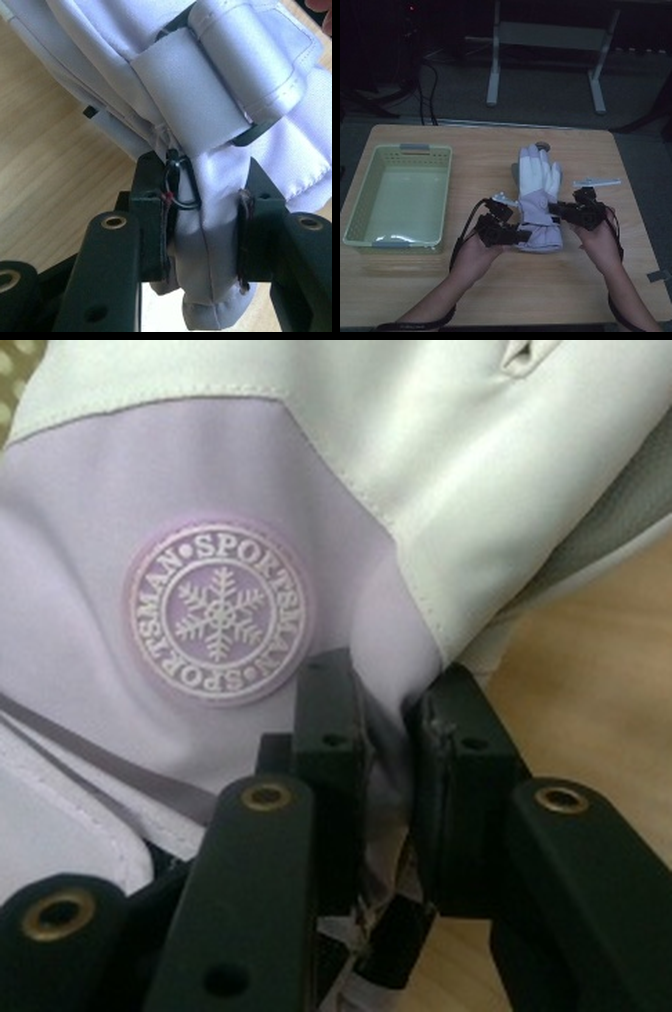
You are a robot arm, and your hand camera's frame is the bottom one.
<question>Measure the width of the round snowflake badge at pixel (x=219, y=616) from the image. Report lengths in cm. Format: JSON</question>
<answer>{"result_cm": 3}</answer>
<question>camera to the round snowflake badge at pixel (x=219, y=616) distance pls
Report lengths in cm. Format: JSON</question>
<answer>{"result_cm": 10}</answer>
